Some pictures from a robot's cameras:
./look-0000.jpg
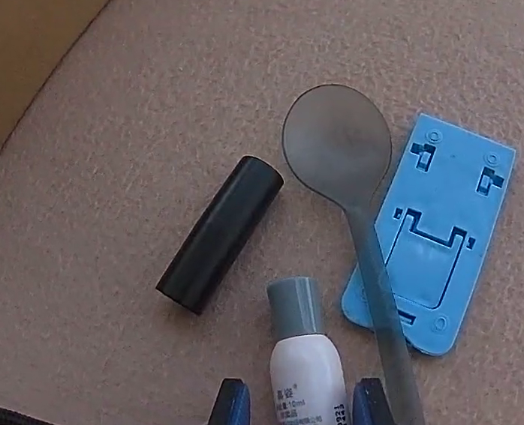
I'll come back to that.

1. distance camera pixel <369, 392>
3.8 inches
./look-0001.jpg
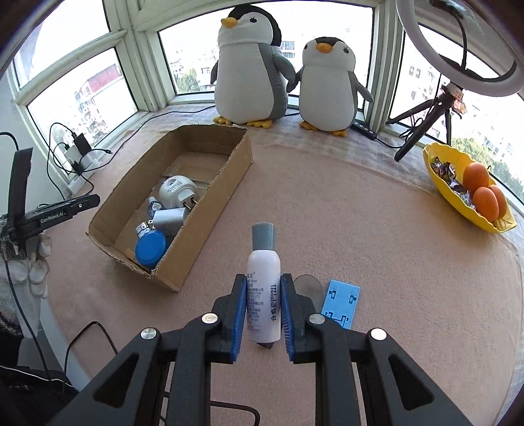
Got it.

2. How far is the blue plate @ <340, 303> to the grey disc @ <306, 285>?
1.7 inches
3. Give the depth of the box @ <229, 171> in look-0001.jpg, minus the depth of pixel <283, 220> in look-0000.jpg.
4.3 inches
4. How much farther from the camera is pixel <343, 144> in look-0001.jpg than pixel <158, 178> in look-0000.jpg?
7.6 inches
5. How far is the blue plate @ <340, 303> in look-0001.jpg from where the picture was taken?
7.8 inches
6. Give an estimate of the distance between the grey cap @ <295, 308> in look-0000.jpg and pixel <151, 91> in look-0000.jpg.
4.5 inches
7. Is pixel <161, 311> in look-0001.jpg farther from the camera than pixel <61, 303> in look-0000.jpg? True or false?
True
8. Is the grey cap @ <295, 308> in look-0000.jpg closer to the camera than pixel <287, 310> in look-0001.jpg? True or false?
False
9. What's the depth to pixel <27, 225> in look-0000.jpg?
6.7 inches
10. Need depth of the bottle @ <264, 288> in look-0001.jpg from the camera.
4.2 inches
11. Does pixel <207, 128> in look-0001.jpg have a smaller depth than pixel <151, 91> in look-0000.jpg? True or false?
False
